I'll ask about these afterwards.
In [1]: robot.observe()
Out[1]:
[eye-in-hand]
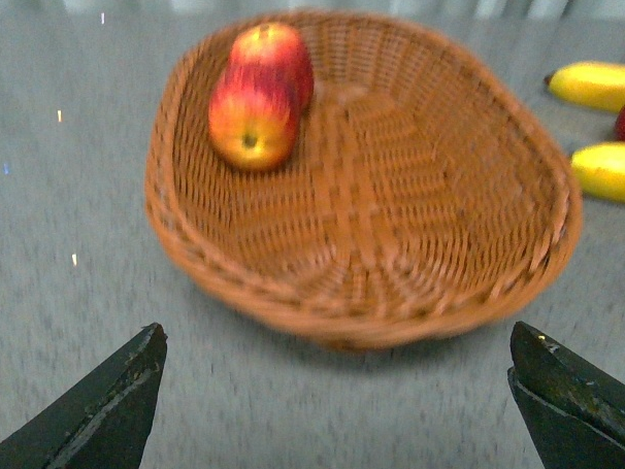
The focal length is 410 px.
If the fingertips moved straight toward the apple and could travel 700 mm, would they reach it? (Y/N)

Y

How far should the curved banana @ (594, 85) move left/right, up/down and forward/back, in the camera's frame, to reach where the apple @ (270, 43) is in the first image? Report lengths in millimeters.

left 301 mm, up 2 mm and back 73 mm

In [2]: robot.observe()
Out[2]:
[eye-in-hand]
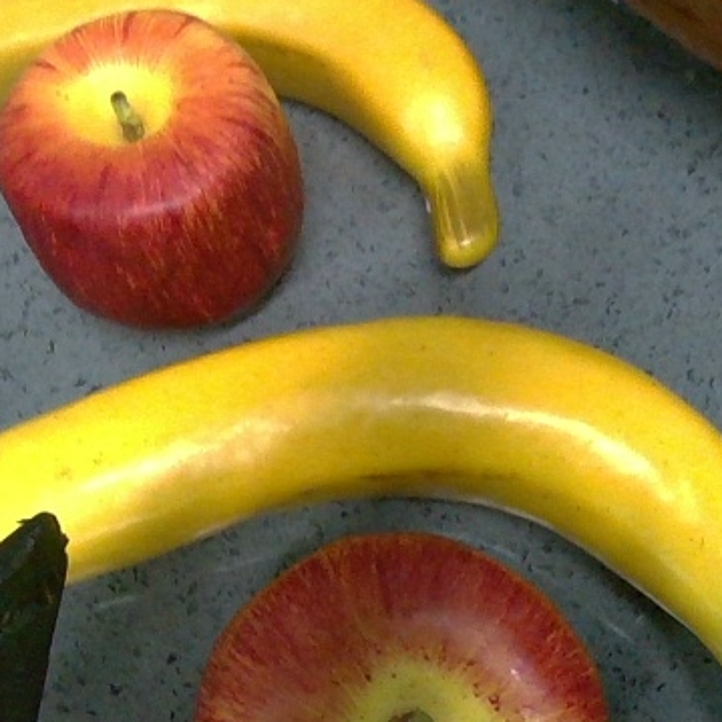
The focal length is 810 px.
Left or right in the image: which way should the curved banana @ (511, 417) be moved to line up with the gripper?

left

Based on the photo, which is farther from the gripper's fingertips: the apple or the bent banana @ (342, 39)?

the bent banana

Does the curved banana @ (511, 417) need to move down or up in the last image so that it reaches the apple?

down

